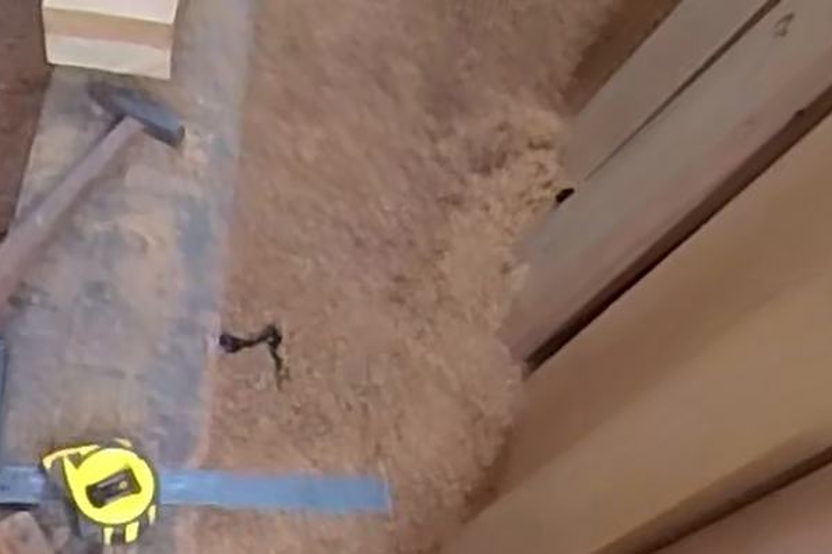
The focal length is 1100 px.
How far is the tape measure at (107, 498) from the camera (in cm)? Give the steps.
Edge pixels: (43, 472), (158, 472)
Real size ≈ 7.8 cm
Size in the image = 158 − 43 = 115 px
Depth = focal length × real size / size in the image = 1100 × 7.8 / 115 = 74.6 cm
